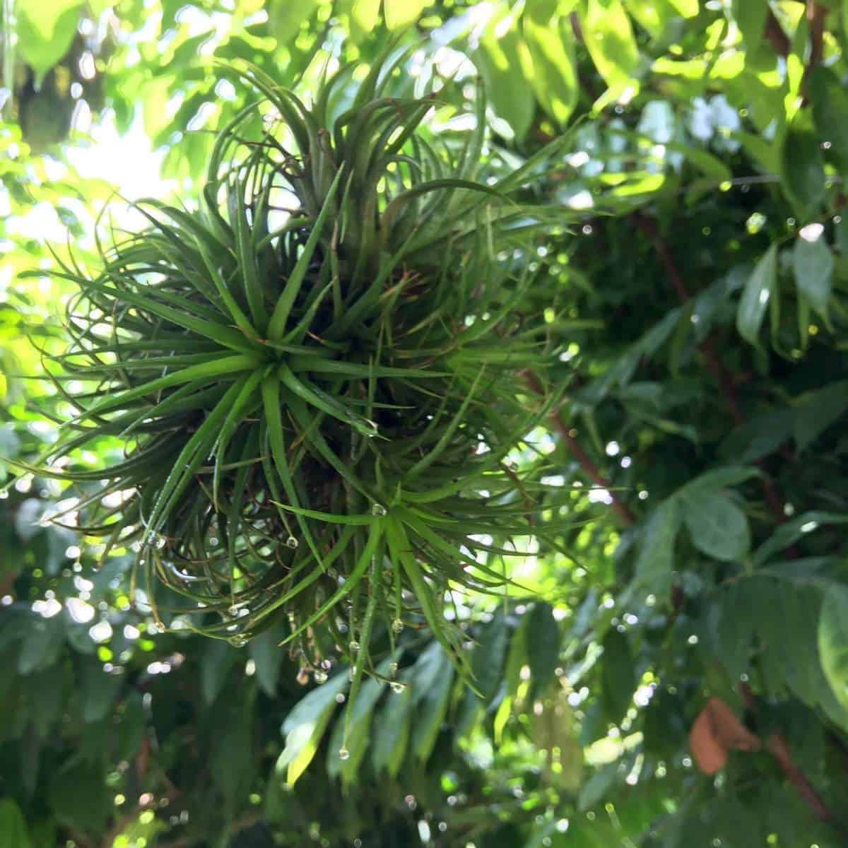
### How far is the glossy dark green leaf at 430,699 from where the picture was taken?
I'd say 104.2 cm.

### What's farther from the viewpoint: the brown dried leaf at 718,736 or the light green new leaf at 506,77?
The brown dried leaf, by depth.

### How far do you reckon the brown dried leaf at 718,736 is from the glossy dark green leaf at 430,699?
~21.1 cm

